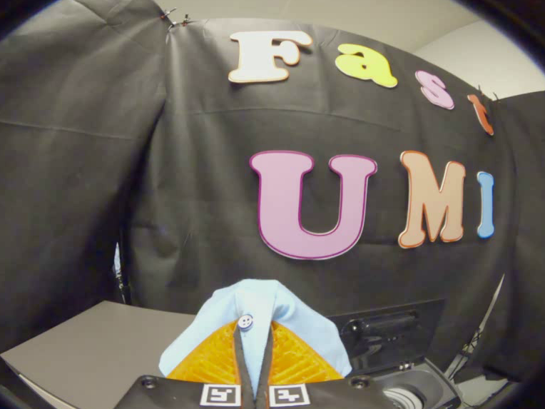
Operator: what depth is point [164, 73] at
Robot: 20.3 inches
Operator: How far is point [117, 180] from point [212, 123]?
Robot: 11.5 inches
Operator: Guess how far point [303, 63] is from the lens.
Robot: 22.6 inches
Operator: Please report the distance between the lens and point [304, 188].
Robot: 21.9 inches
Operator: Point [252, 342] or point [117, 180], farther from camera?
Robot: point [117, 180]
